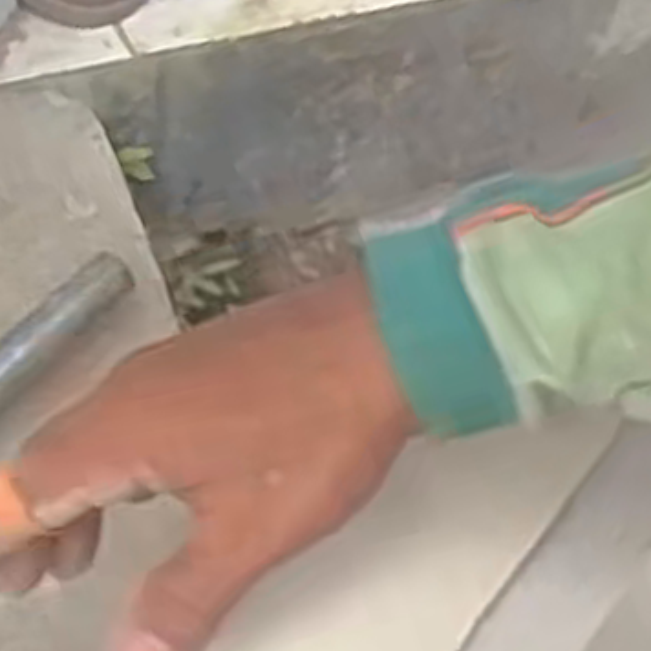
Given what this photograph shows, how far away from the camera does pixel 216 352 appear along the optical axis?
0.43 metres

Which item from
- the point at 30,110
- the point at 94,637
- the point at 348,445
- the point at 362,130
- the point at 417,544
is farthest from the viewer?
the point at 362,130

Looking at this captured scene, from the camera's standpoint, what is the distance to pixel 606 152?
1.06 meters

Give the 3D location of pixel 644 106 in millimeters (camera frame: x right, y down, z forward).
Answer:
(221, -153, 1050)

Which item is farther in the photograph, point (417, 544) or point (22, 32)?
point (22, 32)

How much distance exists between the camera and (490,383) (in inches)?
17.06

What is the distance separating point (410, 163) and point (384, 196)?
29 millimetres

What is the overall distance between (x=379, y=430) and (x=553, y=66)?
0.61m

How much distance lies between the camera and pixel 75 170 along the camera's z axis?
30.49 inches

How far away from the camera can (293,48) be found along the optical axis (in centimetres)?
85.9

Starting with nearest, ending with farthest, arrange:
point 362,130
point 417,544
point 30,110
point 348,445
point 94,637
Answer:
1. point 348,445
2. point 417,544
3. point 94,637
4. point 30,110
5. point 362,130

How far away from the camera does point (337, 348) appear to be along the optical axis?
42.8 centimetres

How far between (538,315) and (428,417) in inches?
1.89

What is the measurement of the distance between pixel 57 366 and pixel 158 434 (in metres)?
0.28

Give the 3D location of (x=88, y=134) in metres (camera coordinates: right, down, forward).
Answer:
(-0.130, -0.105, 0.796)

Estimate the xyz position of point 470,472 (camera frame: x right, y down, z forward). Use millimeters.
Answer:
(48, 49, 504)

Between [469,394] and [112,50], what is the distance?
44.5 centimetres

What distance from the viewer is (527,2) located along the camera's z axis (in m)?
0.92

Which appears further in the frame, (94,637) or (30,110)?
(30,110)

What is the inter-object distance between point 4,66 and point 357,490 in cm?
44.0

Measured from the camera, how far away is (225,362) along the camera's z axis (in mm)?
431

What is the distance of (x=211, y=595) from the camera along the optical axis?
41.9 cm
